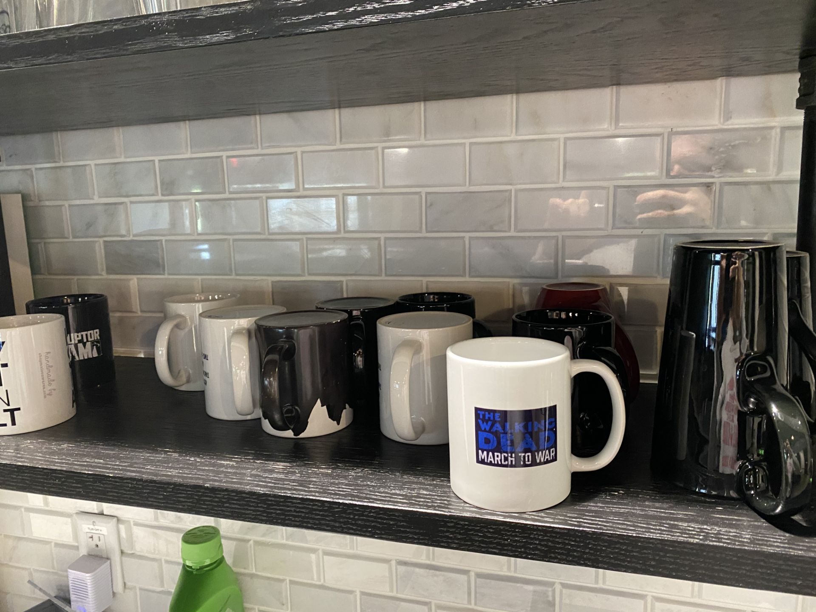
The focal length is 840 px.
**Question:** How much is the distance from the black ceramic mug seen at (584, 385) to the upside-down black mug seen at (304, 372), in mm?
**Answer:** 215 millimeters

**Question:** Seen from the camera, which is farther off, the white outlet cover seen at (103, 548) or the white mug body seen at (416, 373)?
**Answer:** the white outlet cover

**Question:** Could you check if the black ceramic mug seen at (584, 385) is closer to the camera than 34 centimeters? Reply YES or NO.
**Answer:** NO

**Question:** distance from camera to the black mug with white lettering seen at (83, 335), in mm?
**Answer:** 803 millimeters

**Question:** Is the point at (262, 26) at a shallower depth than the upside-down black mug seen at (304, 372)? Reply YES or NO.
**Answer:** YES

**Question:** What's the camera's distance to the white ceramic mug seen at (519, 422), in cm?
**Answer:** 54.5 centimeters

